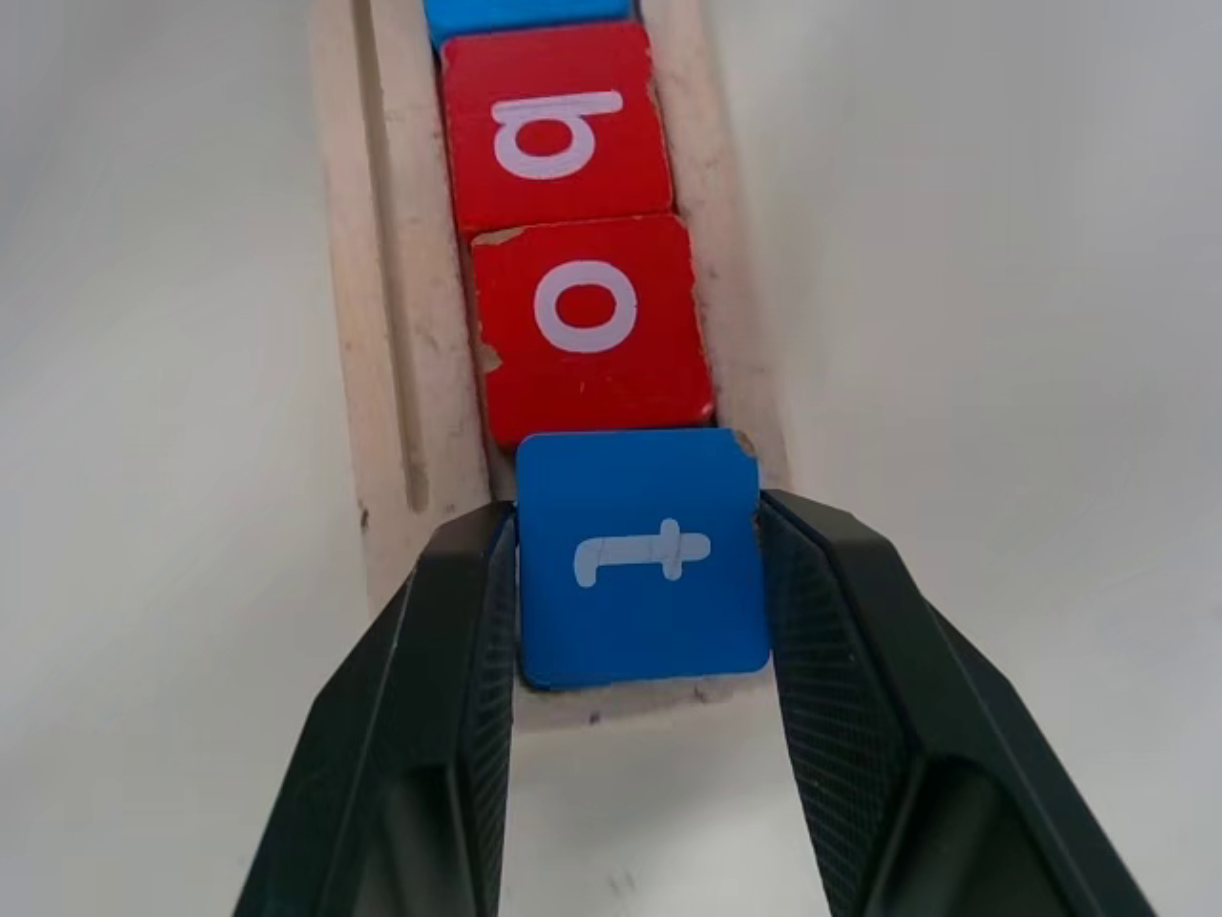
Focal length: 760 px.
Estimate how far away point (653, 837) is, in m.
0.100
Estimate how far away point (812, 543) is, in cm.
7.8
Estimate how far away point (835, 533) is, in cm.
7.9
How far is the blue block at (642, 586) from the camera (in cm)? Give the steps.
Actual size ≈ 3.0 cm
Opposite edges: (634, 433), (647, 677)
Size in the image = √((647 − 634)² + (677 − 433)²) = 244 px
Distance from the camera = focal length × actual size / size in the image = 760 × 3.0 / 244 = 9.3 cm
